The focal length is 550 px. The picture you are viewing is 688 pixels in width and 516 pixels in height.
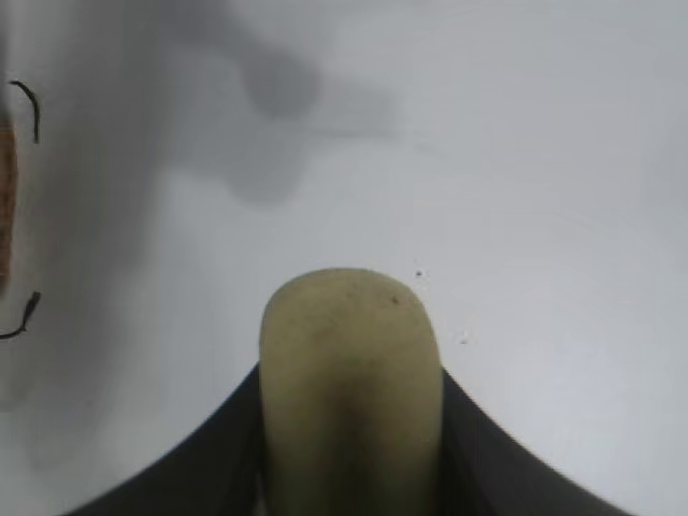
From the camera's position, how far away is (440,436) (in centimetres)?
8.7

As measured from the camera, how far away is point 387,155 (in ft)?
0.975

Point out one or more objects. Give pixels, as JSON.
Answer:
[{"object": "pastry", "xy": [349, 388]}]

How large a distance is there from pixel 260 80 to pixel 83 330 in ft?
0.574

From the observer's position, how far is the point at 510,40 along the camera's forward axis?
28.7cm

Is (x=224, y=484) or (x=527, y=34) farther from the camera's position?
(x=527, y=34)

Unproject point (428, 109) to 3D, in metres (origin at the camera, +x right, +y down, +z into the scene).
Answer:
(0.043, -0.073, 0.293)

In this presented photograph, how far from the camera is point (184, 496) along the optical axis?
0.218 ft

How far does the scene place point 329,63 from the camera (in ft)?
0.970

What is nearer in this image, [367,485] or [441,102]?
[367,485]

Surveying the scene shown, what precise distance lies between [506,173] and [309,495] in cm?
23.6

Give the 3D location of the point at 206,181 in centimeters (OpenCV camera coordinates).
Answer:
(-7.8, -3.6, 30.7)

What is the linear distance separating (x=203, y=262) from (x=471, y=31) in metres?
0.190

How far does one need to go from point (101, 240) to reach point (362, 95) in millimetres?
168

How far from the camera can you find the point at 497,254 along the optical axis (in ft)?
0.966

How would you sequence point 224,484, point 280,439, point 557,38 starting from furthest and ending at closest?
1. point 557,38
2. point 280,439
3. point 224,484

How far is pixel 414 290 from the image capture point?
0.982 feet

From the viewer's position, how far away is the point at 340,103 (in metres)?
0.297
